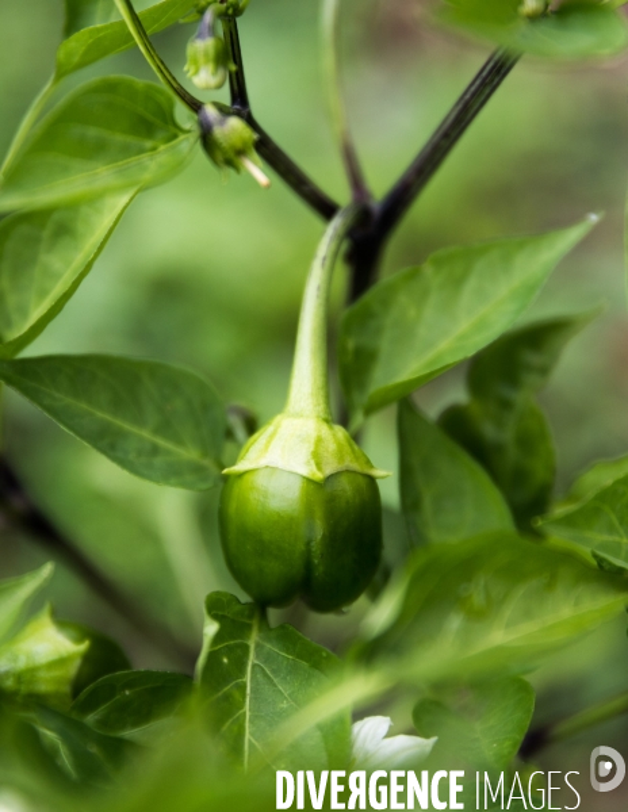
distance from camera to the calyx sepal at (x=303, y=449): 0.190 m
sensor-to-white flower distance: 0.191 m
depth reading for the green unripe fruit at (x=305, y=481): 0.186 m
depth at the broad green leaf at (x=440, y=313): 0.210 m
point-to-point distance the green unripe fruit at (x=305, y=481)–the fruit stem at (x=317, y=326): 0.027 m
the fruit stem at (x=317, y=326) distance to camera: 0.202 m
farthest of the surface at (x=106, y=428) and the surface at (x=537, y=497): the surface at (x=537, y=497)
Distance (the surface at (x=95, y=386), the surface at (x=106, y=428)): 0.006 m
